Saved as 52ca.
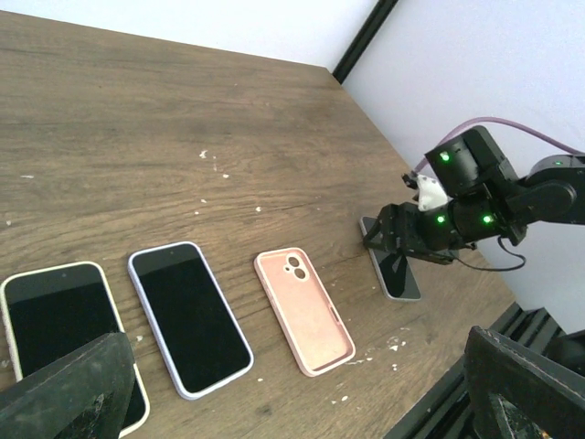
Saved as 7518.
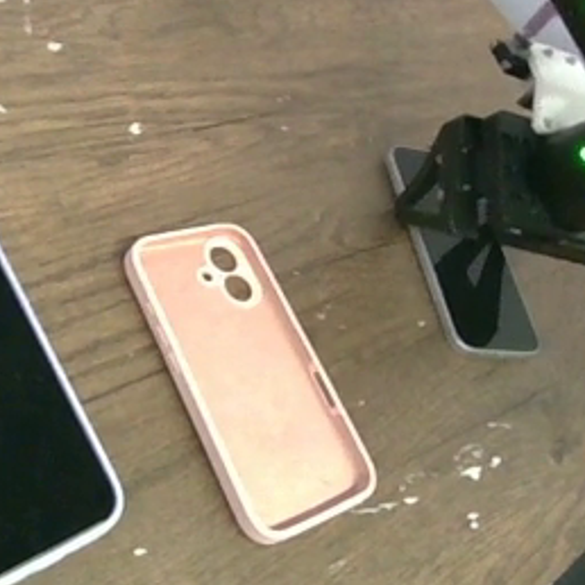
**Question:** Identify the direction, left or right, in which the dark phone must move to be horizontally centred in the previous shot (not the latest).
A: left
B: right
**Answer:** A

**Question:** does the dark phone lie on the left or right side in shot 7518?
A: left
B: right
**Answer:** B

